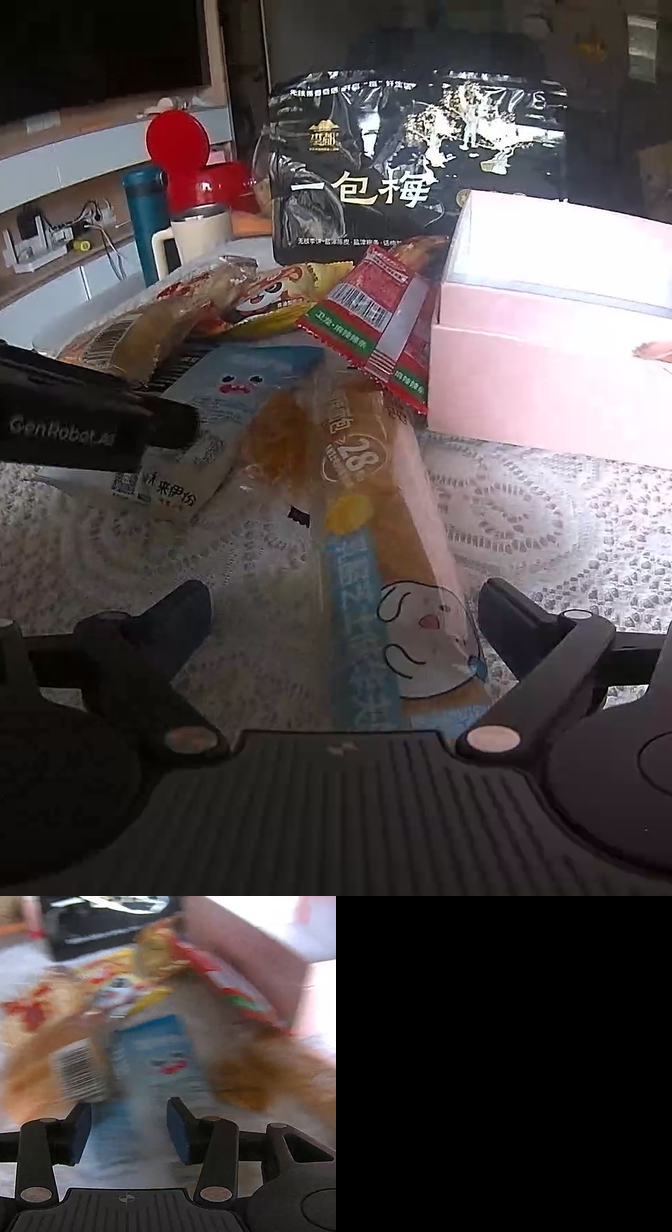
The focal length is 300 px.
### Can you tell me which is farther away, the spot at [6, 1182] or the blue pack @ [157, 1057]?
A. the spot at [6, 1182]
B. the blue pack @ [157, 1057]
B

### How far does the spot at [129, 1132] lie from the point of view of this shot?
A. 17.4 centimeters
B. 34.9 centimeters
A

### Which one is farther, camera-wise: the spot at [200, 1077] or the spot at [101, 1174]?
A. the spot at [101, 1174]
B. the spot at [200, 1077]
B

